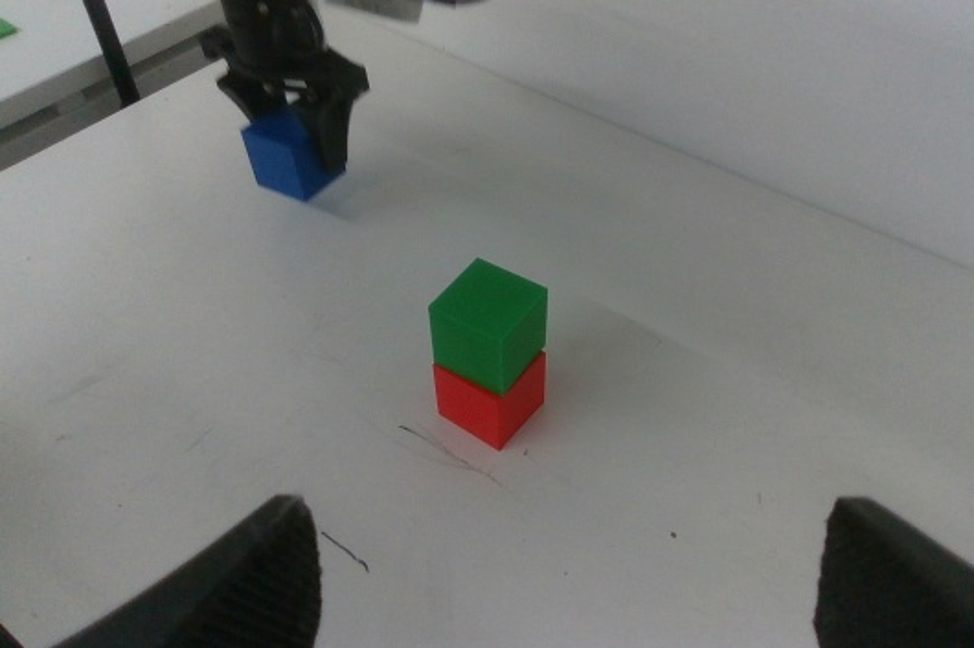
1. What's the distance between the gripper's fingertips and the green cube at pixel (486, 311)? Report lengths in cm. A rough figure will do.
approx. 35 centimetres
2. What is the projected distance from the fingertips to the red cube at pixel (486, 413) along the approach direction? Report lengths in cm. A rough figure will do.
approx. 36 centimetres
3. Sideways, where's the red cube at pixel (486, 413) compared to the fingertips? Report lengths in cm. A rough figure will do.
left: 3 centimetres
